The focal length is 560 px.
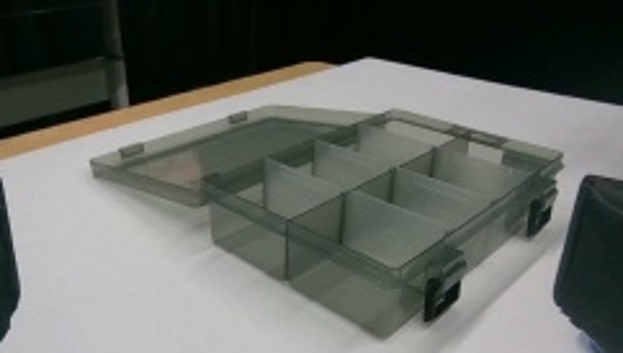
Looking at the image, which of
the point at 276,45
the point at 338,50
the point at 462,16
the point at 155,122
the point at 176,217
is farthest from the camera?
the point at 276,45

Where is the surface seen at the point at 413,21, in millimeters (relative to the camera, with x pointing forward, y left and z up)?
(1172, -199, 307)

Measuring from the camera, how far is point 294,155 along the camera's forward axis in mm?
381

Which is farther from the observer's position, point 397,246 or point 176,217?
point 176,217

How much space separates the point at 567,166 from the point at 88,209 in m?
0.375

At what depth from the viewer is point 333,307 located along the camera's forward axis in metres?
0.281

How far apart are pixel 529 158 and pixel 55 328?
1.035 feet

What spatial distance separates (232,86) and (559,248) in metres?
0.483

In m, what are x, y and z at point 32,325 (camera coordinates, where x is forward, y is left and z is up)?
(0.256, 0.137, -0.073)

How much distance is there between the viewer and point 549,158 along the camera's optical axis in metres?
0.385

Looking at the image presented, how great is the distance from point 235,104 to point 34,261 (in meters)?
0.323

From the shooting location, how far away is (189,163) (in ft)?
1.420

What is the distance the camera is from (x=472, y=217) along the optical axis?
294 millimetres

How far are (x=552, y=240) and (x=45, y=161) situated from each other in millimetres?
378

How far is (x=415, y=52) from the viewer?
3.842 feet

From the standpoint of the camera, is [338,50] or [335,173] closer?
[335,173]

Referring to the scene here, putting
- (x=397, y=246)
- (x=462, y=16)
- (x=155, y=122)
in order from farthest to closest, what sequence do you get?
(x=462, y=16)
(x=155, y=122)
(x=397, y=246)

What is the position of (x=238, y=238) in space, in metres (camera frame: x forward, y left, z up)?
(0.316, 0.042, -0.035)

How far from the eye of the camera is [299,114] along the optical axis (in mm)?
524

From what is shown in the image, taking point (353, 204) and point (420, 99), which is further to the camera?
point (420, 99)

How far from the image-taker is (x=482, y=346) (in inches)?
10.46

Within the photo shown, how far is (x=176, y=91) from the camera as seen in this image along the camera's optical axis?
9.159ft

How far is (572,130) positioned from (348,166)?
0.289m
